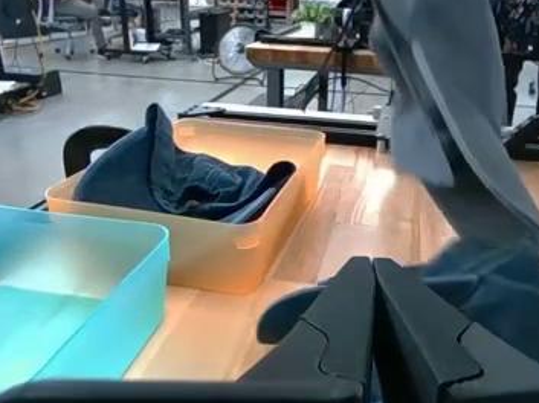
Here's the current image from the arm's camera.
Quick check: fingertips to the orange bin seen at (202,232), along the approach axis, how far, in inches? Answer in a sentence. In the pointing direction, the distance still to close between the jaws and the orange bin seen at (202,232) is 9.7in.
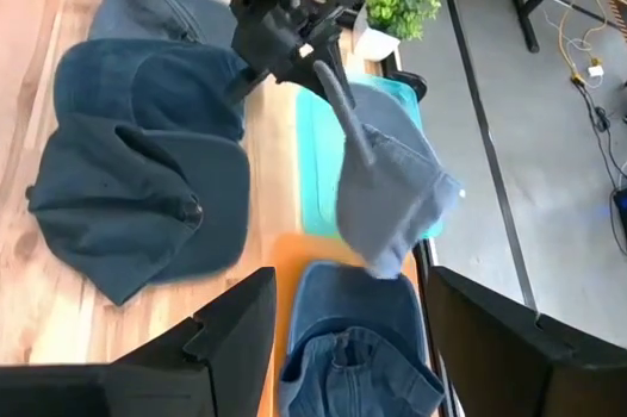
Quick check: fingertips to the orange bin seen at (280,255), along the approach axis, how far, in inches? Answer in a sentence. In the pointing direction, the distance still to close between the jaws and the orange bin seen at (280,255) is 13.6in.
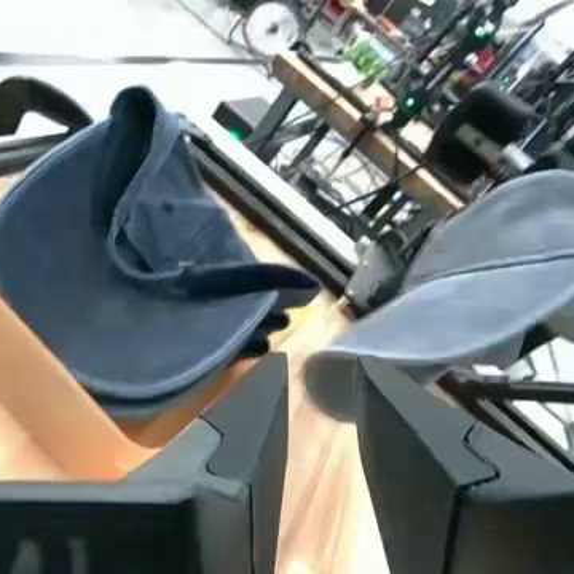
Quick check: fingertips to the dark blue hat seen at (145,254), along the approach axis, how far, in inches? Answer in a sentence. In the pointing direction, the distance still to close between the jaws and the dark blue hat seen at (145,254) is 10.2in.
